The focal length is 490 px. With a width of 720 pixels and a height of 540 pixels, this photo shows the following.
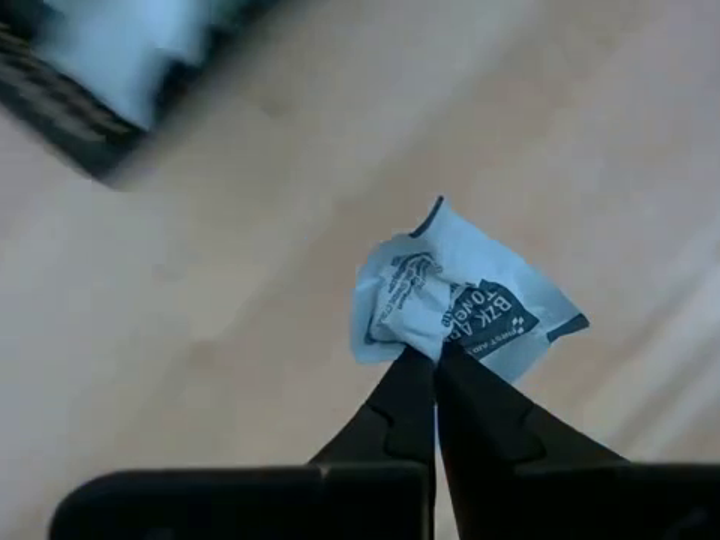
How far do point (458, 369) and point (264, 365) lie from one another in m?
0.176

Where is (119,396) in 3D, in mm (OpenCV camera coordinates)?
(-116, 61, 239)

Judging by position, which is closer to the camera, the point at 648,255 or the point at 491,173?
the point at 491,173

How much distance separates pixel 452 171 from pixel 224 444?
7.17 inches

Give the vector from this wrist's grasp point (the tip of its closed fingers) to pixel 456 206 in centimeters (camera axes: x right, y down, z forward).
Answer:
(3.3, -5.2, 13.0)

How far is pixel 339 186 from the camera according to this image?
9.09 inches

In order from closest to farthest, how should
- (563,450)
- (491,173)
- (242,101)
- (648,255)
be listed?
(563,450) < (242,101) < (491,173) < (648,255)

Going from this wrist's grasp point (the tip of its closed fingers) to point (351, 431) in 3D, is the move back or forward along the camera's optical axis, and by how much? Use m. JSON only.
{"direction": "back", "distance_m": 0.042}

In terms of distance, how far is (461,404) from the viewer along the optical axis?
7.7 centimetres

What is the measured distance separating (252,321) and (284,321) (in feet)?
0.050

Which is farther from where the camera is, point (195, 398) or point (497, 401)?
point (195, 398)

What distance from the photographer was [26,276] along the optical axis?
8.37 inches

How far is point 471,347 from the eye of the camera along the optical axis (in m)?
0.104

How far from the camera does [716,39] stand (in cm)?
24.0

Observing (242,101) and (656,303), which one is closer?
(242,101)

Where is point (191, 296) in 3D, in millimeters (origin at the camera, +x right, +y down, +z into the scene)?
(-79, 12, 232)

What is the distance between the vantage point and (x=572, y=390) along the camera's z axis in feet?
0.930

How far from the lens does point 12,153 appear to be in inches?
7.75

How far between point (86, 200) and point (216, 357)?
92 millimetres

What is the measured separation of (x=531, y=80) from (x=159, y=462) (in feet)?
0.869

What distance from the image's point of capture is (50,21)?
16.7 cm

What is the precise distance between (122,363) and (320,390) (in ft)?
0.315

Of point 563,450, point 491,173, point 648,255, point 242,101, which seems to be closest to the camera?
point 563,450

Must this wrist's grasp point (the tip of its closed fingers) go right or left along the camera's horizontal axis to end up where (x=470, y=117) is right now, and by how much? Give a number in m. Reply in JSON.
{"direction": "right", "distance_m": 0.037}

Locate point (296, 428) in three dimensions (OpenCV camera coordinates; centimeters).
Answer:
(-3.3, 8.4, 25.7)

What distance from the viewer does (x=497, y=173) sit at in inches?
9.35

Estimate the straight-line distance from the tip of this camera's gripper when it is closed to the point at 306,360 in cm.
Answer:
15.2
